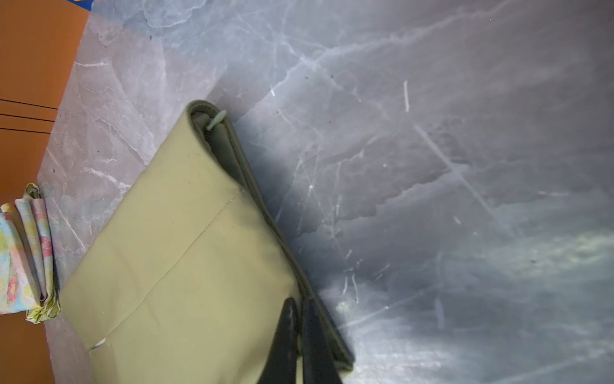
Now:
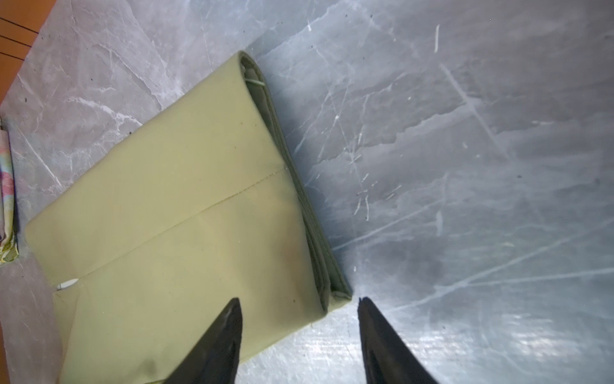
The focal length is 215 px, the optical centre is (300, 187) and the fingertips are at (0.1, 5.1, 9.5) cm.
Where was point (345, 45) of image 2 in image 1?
[309, 109]
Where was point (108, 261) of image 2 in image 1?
[125, 317]
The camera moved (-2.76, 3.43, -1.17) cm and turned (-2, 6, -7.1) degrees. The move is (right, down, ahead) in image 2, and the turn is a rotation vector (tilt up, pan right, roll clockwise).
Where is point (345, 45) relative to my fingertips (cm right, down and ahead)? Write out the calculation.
In image 1: (309, 109)
Lens distortion: small
Without the rotation = (309, 109) rotated by (2, -6, 7.1) degrees = (297, 101)
Disparity in y = 101 − 45 = 56 px
Pixels from centre = 101 − 187 = -86 px
Depth = (focal length × move down − pixels from centre × move ahead) ÷ disparity = (215 × 3.43 − (-86) × (-1.17)) ÷ 56 = (737.45 − 100.62) ÷ 56 = 636.83 ÷ 56 = 11.4 cm
Right of the camera ≈ 2.4 cm
Down from the camera ≈ -7.0 cm
Offset = (right, down, depth) − fingertips = (2.4, -7.0, 11.4) − (0.1, 5.1, 9.5) = (2.3, -12.1, 1.9) cm
Is that point where the fingertips would close? no
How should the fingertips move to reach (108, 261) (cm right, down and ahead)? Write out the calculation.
In image 1: (125, 317)
Lens distortion: small, but non-square pixels can throw off triangulation
Depth by eye ≈ 20.6 cm
Right of the camera ≈ -18.4 cm
Down from the camera ≈ 6.7 cm
Offset = (right, down, depth) − fingertips = (-18.4, 6.7, 20.6) − (0.1, 5.1, 9.5) = (-18.5, 1.6, 11.1) cm
Is that point where the fingertips would close? no
